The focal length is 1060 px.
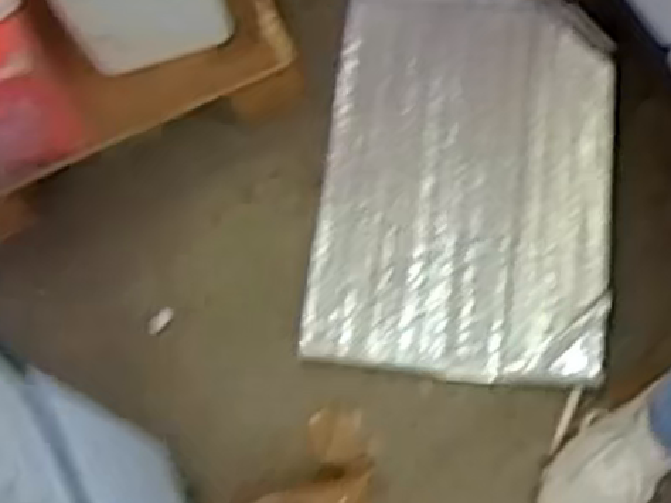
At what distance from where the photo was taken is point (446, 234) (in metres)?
1.241

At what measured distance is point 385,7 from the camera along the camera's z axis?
1.342 m

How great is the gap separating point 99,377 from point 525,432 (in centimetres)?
47.3

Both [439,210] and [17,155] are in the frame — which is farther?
[439,210]

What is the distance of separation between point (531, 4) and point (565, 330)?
0.427 metres

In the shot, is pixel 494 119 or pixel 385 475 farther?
pixel 494 119

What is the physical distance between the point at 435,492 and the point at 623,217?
383 millimetres

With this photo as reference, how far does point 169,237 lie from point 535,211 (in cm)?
43.5

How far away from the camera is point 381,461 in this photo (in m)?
1.165

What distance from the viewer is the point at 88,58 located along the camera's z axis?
118.8 centimetres

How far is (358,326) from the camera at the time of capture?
3.990 feet

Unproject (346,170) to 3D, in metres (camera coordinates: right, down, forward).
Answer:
(0.013, -0.097, 1.274)

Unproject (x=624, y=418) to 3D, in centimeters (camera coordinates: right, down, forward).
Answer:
(30.1, 17.4, 109.5)

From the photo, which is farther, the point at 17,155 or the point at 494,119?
the point at 494,119

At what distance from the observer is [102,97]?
1.151 meters

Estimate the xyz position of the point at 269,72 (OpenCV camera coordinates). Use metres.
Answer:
(-0.075, -0.205, 1.221)

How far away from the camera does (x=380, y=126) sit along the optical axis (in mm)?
1290

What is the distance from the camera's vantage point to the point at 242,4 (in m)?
1.180

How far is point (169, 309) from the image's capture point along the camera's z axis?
49.05 inches

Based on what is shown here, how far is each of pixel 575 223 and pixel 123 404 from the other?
54.5 centimetres

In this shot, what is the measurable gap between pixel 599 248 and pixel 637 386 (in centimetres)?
16.2
